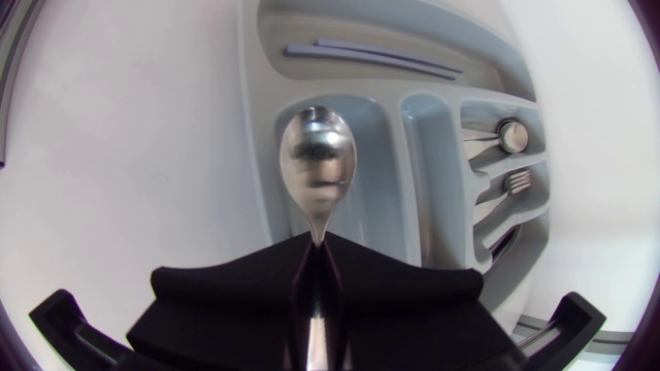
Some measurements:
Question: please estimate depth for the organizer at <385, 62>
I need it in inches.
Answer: 6.5

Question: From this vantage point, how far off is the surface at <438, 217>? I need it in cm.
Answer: 14.5

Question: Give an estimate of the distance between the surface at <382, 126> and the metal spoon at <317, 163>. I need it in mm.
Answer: 51

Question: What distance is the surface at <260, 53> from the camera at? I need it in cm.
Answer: 9.8

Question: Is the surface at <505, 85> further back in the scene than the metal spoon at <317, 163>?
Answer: Yes

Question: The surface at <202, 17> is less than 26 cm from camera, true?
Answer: Yes

